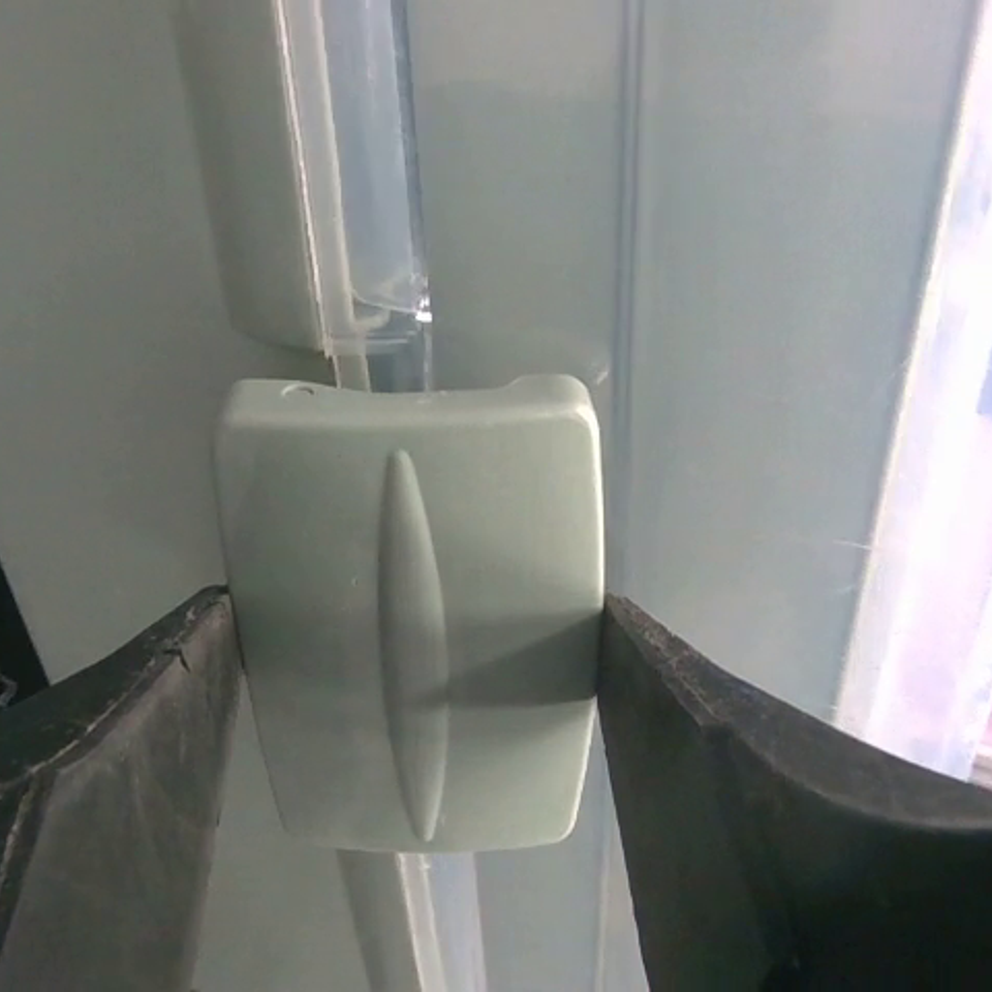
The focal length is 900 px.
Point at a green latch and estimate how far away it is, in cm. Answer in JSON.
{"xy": [410, 608], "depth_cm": 13.6}
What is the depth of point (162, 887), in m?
0.103
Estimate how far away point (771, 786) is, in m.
0.074
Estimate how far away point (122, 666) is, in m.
0.105
